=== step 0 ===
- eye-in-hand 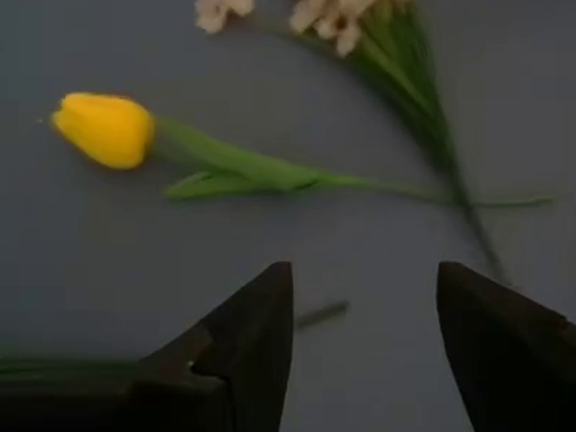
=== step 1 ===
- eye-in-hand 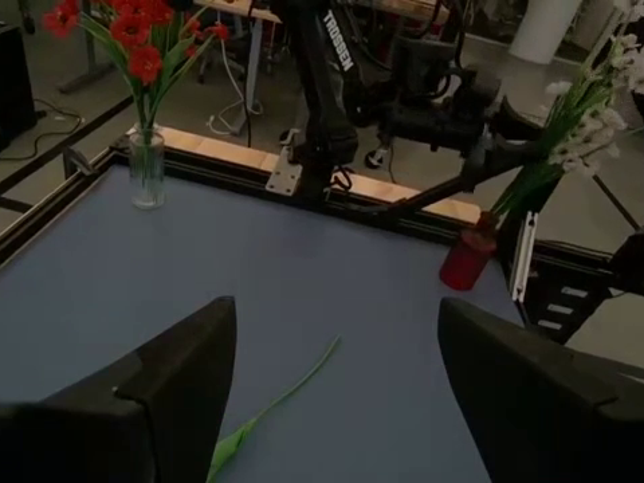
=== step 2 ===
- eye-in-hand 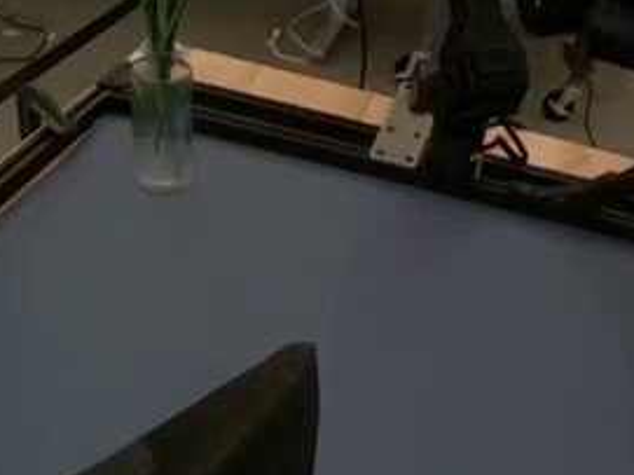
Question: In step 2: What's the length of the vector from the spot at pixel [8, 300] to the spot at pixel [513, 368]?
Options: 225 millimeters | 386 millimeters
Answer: 386 millimeters

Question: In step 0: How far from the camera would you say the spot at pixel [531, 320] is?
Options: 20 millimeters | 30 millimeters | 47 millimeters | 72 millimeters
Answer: 72 millimeters

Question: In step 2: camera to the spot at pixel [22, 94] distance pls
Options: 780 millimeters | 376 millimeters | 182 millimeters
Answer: 780 millimeters

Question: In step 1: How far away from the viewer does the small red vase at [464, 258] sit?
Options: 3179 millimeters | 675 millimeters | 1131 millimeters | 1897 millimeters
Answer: 675 millimeters

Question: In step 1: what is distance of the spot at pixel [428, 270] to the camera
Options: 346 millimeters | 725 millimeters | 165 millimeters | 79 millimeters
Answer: 725 millimeters

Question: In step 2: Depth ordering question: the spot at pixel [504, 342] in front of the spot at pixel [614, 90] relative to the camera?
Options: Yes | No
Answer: Yes

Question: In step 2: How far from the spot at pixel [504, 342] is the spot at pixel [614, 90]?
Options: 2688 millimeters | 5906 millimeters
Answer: 2688 millimeters

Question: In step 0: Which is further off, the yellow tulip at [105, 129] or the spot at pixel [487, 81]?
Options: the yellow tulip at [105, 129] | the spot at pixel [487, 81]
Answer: the spot at pixel [487, 81]

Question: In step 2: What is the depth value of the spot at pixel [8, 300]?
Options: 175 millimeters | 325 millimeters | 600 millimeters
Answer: 600 millimeters

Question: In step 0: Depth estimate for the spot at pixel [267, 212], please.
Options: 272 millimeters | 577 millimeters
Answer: 272 millimeters

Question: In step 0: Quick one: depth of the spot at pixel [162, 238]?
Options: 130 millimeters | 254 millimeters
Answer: 254 millimeters

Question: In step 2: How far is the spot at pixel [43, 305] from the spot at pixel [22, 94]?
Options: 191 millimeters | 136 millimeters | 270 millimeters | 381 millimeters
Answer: 270 millimeters

